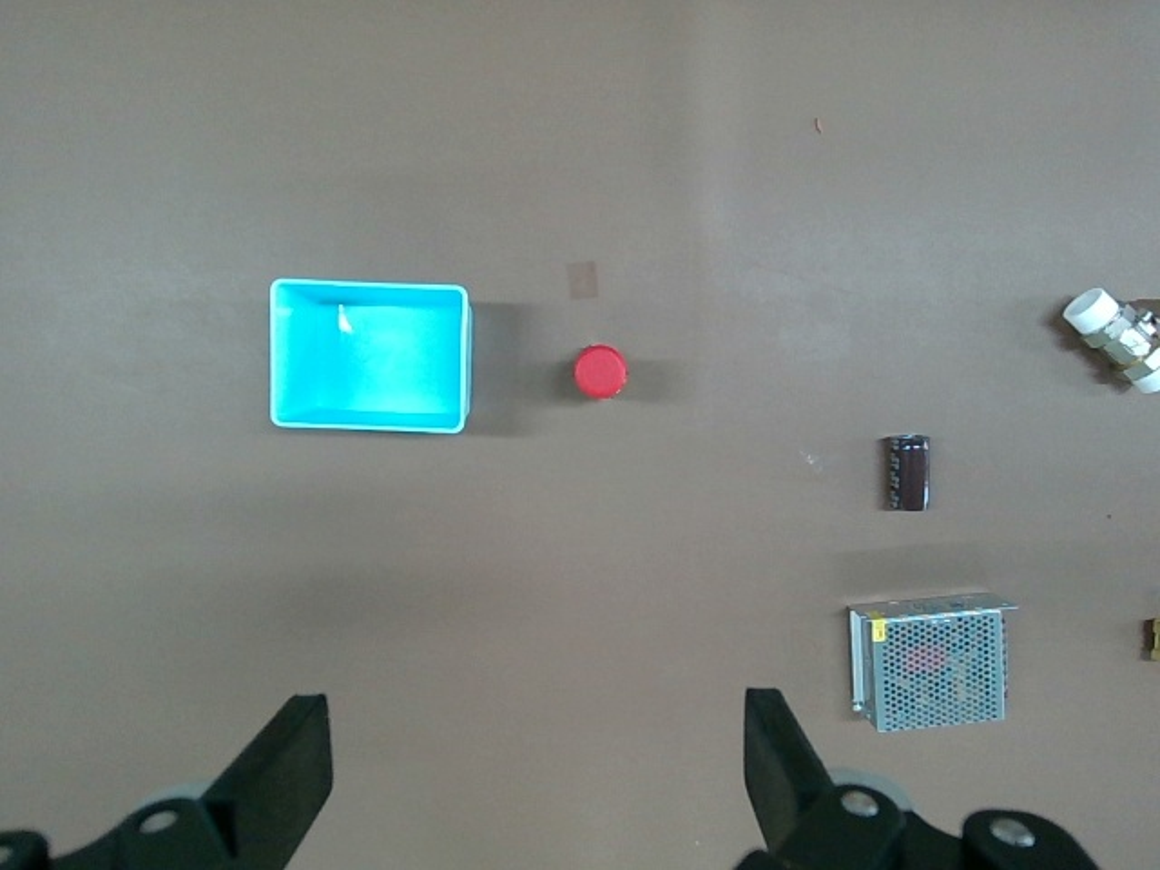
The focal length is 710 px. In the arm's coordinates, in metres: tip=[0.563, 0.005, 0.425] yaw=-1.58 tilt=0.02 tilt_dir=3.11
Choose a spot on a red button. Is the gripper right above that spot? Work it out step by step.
Red button: pixel (602, 370)
Going straight down, the gripper lands at: (574, 462)
Gap right in the picture ≈ 0.024 m
Gap up in the picture ≈ 0.077 m
Picture right, in the arm's axes = (cos(yaw), sin(yaw)) = (cos(-1.58), sin(-1.58)) = (-0.009, -1.000)
Picture up, in the arm's axes = (-sin(yaw), cos(yaw)) = (1.000, -0.009)
Move = gap right * picture right + gap up * picture up = 0.024 * (-0.009, -1.000) + 0.077 * (1.000, -0.009) = (0.077, -0.025) m
New position = tip + move = (0.563, 0.005) + (0.077, -0.025) = (0.640, -0.020) m
Distance to move = sqrt(0.077^2 + (-0.025)^2) = 0.081 m
Lined up (within 0.02 m)? 0.081 >= 0.02, so no
